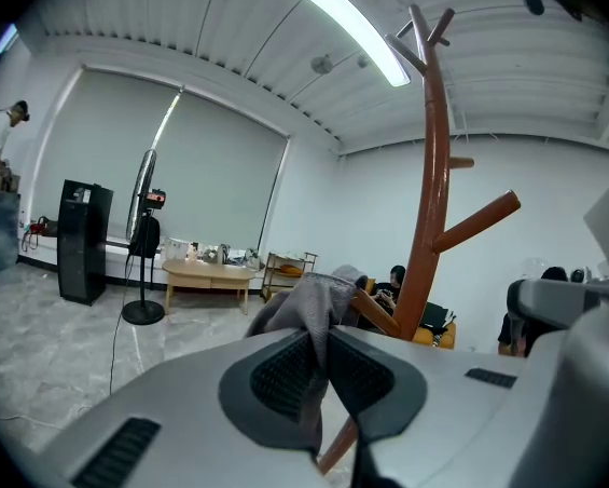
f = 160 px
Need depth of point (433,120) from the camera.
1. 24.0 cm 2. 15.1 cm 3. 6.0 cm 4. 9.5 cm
2. 15.1 cm
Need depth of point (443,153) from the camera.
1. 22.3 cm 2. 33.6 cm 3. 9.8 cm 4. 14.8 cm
4. 14.8 cm
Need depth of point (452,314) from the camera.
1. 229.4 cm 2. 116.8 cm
2. 116.8 cm
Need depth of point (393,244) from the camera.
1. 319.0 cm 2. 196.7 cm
2. 196.7 cm
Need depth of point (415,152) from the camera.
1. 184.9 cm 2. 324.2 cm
1. 184.9 cm
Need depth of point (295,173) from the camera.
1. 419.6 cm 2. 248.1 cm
2. 248.1 cm
